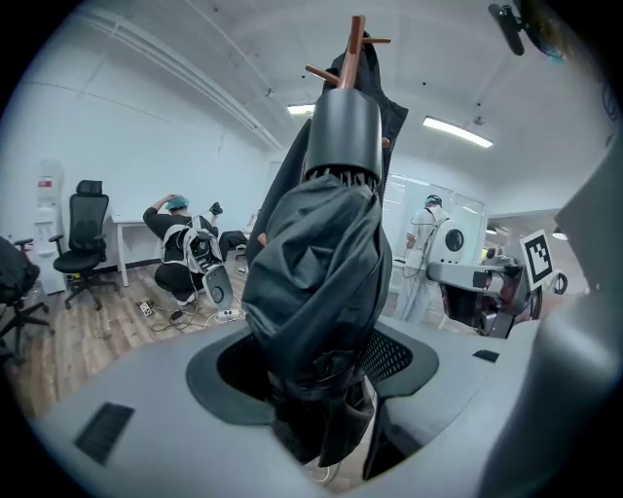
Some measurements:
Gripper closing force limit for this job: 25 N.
> Let me know the depth of the point at x=177, y=247. No need to be exact.
Estimated at 1.0m.
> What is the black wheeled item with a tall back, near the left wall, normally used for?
It is normally used for sitting on, such as at a desk.
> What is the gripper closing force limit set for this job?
25 N
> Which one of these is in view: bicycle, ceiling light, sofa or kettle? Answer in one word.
Light
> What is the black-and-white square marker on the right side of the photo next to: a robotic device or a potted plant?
A robotic device
